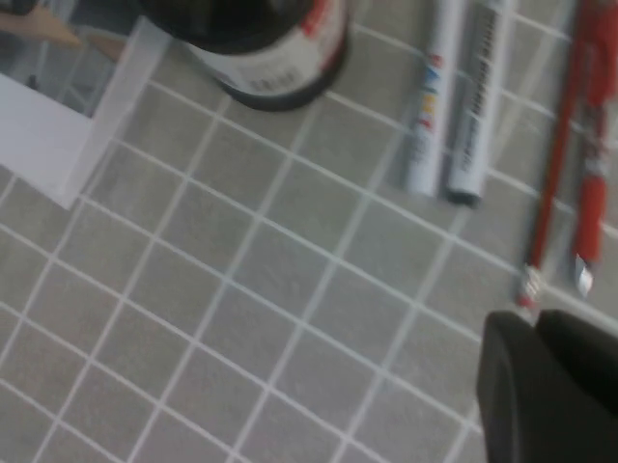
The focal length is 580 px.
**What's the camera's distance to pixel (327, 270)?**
31.5 cm

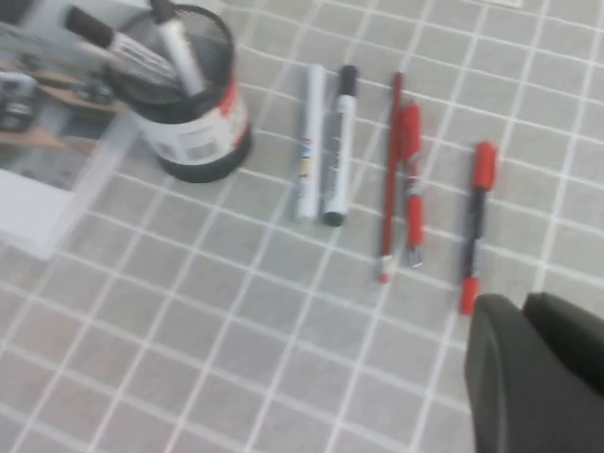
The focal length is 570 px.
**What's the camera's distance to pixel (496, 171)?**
43.6 cm

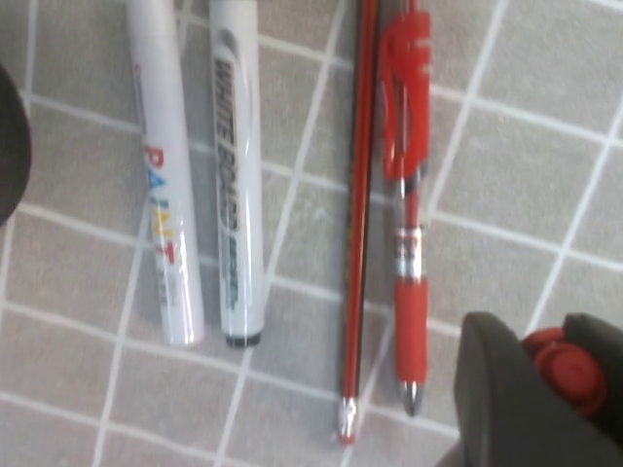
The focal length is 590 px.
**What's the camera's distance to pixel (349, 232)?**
21.1 cm

